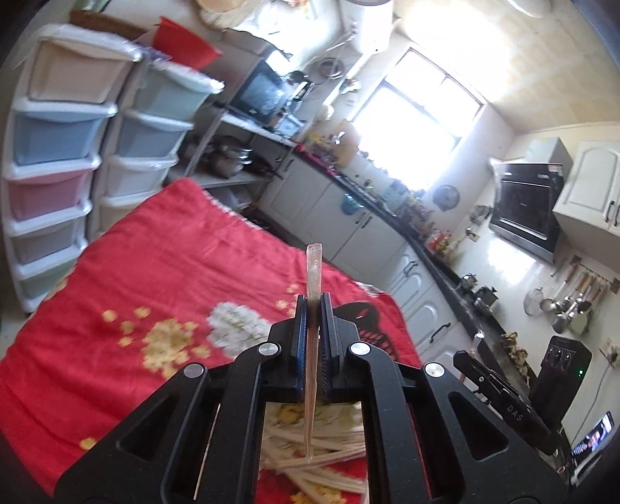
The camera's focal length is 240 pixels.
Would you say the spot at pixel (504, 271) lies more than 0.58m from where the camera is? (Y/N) Y
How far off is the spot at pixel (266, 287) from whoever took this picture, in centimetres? 46.6cm
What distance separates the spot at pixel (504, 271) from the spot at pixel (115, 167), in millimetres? 2191mm
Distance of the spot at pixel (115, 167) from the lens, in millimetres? 543mm
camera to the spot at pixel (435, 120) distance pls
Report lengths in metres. 2.149m
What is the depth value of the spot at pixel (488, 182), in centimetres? 208.4cm
